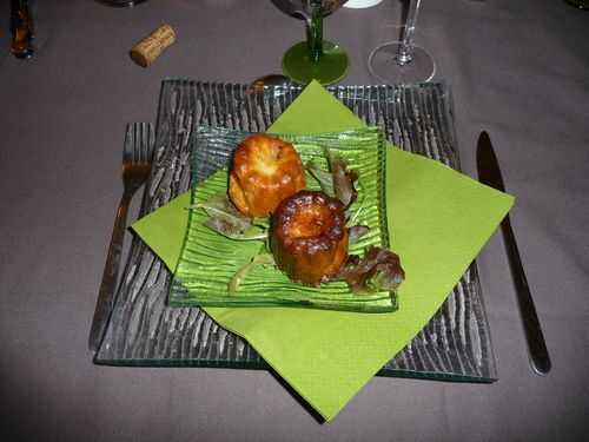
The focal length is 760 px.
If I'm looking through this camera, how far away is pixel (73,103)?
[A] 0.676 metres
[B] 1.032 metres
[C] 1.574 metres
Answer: A
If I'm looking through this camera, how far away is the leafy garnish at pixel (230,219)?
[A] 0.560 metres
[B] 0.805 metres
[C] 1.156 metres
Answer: A
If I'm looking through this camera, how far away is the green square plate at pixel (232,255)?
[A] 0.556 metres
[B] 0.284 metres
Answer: A
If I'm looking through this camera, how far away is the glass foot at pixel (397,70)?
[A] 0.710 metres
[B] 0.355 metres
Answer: A
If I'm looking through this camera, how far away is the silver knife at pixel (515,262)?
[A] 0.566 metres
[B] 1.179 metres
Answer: A
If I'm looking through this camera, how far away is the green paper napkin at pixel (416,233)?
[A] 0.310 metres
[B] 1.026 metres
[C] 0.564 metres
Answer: C
